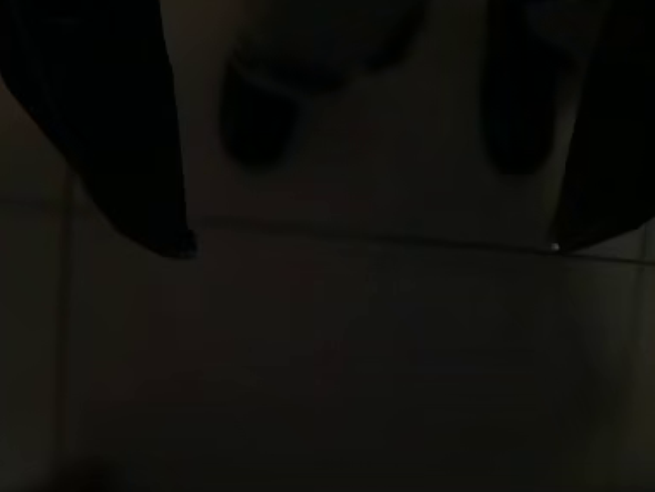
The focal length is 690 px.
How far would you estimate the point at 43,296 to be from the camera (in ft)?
2.023

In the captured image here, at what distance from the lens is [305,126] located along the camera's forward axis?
0.642 meters

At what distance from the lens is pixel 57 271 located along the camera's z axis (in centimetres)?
61.8

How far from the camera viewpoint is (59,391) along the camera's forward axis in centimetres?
61.8

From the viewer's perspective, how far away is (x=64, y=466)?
2.024 feet

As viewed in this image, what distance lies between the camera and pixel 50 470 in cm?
61.5

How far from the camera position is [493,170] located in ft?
2.207

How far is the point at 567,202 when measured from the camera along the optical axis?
103mm

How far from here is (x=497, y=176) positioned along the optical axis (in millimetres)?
674
